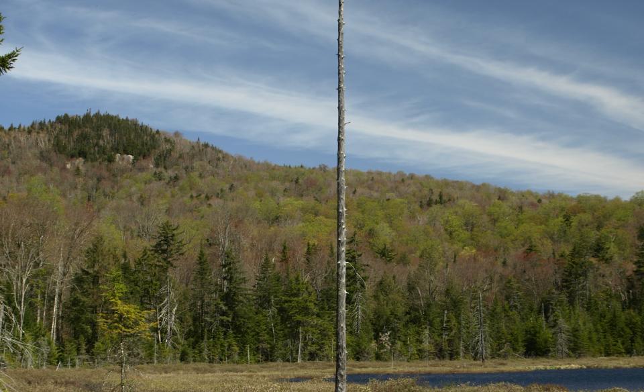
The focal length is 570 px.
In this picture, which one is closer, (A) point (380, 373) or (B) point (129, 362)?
(B) point (129, 362)

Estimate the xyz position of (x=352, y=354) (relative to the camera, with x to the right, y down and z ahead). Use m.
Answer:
(4.16, 21.55, 78.31)

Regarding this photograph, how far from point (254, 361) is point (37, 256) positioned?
28.5m

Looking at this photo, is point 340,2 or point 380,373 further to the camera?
point 380,373

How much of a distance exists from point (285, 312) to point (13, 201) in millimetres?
39270

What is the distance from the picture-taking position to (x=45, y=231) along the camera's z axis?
6016 centimetres

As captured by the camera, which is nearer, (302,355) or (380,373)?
(380,373)

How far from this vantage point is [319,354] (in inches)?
2953

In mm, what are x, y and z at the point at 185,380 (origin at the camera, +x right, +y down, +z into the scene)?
(-10241, 13814, 43062)

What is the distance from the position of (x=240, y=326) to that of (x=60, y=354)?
75.7ft

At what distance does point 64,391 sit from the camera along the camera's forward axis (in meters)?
29.1

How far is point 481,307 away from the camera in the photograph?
74.2 metres

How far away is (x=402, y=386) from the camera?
33062 millimetres

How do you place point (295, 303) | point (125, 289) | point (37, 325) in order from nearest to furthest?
point (125, 289) → point (37, 325) → point (295, 303)

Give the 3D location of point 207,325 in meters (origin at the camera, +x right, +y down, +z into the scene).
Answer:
(-15.22, 17.18, 76.38)

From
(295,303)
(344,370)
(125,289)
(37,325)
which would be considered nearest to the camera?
(344,370)

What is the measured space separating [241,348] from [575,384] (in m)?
41.2

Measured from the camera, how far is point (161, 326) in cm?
6956

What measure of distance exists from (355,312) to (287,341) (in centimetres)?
977

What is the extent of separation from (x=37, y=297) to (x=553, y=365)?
6446 centimetres

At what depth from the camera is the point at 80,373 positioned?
138 feet

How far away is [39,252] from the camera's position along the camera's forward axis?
190 ft

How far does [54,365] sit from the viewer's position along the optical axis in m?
54.2
